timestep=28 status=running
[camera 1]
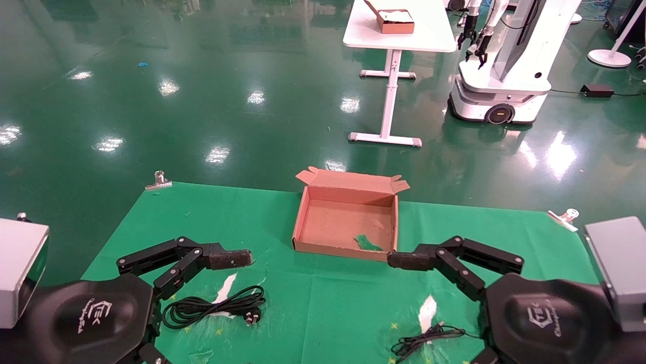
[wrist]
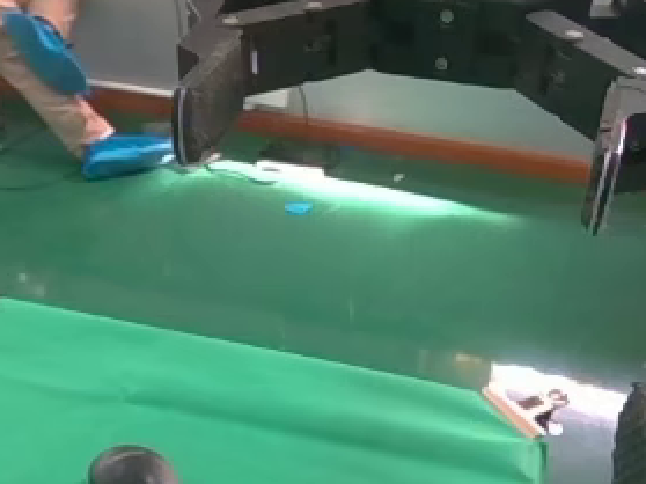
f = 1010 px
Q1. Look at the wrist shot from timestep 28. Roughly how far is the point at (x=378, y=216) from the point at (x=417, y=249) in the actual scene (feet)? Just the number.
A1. 0.7

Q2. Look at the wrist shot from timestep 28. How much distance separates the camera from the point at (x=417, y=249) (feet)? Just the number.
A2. 8.2

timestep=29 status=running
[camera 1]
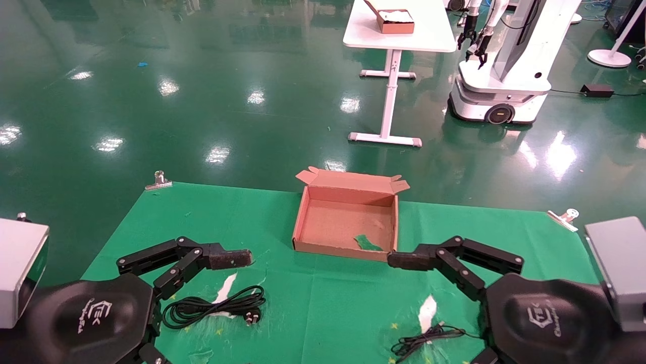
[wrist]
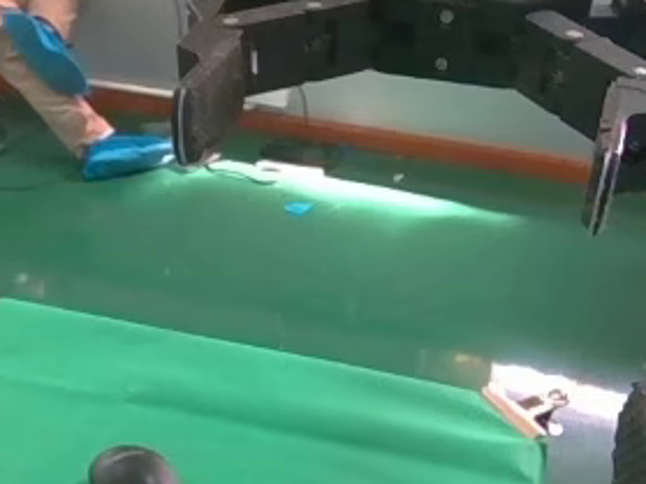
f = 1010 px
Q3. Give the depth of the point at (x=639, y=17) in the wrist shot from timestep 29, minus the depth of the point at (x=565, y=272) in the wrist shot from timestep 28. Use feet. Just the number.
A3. -6.9

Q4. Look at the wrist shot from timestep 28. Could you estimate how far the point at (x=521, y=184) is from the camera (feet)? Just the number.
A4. 9.5

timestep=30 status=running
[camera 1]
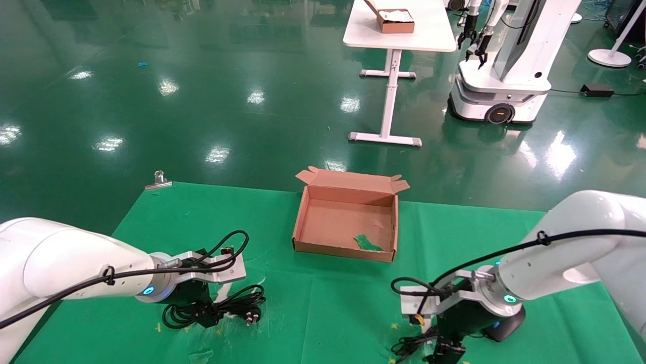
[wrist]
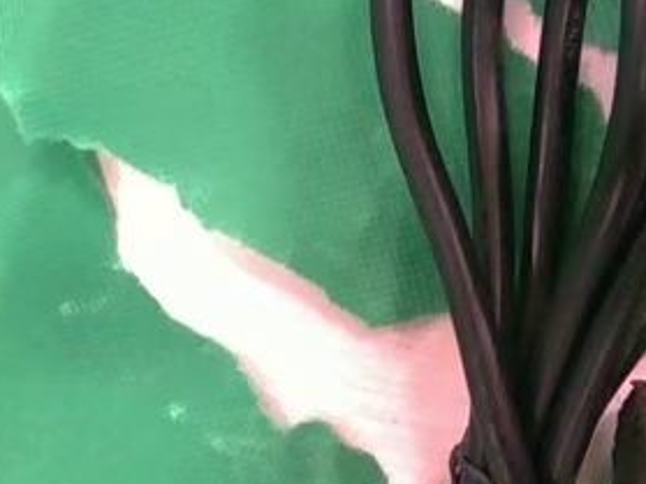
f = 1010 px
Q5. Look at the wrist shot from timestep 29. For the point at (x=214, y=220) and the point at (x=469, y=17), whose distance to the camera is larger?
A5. point at (x=214, y=220)

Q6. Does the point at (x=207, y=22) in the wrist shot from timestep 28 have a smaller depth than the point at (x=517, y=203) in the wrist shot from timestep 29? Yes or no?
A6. Yes.

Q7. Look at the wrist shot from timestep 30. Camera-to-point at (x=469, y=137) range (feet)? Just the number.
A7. 0.5

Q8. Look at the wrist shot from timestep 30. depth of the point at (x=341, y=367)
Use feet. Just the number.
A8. 0.6

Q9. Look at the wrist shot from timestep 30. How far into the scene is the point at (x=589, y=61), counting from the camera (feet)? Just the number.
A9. 0.5

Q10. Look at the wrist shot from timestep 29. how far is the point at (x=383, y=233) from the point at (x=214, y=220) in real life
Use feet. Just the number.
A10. 1.4

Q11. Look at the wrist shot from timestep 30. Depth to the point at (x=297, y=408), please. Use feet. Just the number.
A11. 0.6

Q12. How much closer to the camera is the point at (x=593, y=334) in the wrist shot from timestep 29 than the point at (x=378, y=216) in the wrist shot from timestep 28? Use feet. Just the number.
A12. 1.5

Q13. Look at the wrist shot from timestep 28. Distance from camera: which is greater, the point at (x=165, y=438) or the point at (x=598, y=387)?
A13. point at (x=598, y=387)

